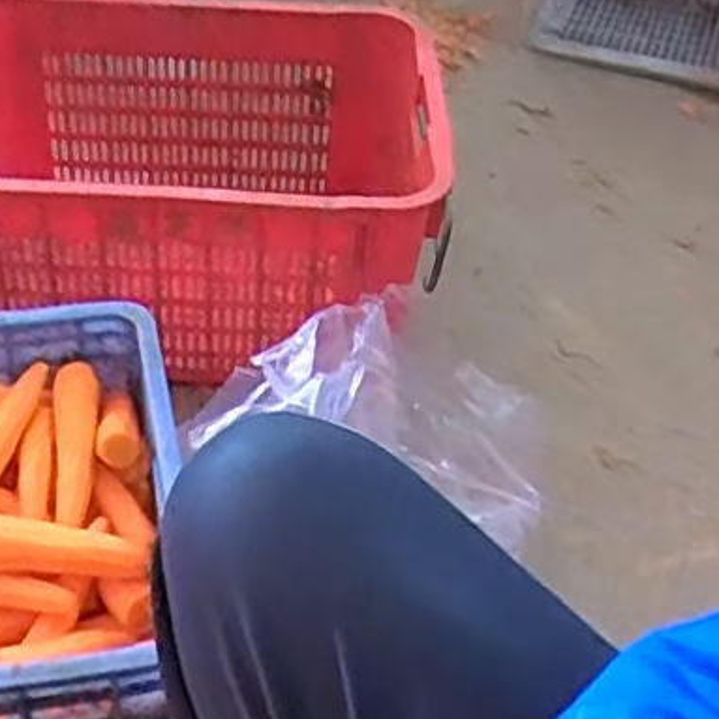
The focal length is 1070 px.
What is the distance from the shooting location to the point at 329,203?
104.9cm

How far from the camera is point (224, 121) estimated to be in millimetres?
1532

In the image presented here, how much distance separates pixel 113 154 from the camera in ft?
5.072

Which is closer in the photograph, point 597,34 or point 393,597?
point 393,597

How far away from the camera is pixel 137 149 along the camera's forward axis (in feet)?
5.076

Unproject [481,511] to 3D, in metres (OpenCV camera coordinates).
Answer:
(0.118, 0.147, 1.043)

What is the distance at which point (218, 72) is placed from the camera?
59.32 inches

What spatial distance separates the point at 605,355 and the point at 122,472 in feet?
2.272

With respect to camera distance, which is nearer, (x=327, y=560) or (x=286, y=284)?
(x=327, y=560)

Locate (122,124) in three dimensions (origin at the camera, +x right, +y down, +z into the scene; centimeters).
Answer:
(-34.4, -34.1, 153.5)

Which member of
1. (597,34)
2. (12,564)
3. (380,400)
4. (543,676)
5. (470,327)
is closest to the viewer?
(543,676)

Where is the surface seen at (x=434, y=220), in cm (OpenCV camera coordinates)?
(8.0, -14.8, 114.3)

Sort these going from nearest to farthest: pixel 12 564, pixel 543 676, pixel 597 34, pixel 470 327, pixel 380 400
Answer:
pixel 543 676
pixel 12 564
pixel 380 400
pixel 470 327
pixel 597 34

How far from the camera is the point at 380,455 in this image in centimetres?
53.8

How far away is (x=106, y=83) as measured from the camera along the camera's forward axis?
150.9cm

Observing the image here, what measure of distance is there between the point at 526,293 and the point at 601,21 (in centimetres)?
128.3

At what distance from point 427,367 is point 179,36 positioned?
25.12 inches

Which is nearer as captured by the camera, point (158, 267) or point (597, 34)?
point (158, 267)

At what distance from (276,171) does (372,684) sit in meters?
1.189

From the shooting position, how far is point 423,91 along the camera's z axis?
131.8 centimetres

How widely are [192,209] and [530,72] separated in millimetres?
1307

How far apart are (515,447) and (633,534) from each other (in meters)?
0.151

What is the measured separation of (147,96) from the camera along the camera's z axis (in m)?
1.522
